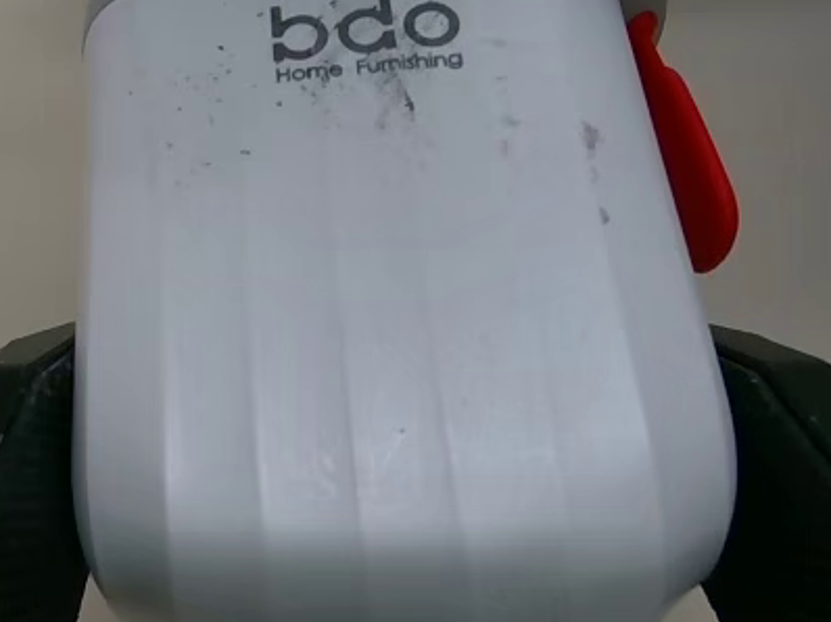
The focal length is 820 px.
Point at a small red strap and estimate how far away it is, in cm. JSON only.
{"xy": [704, 190], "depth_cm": 9.6}
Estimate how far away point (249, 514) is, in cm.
6.5
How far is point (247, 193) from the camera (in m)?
0.078
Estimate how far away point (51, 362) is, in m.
0.079
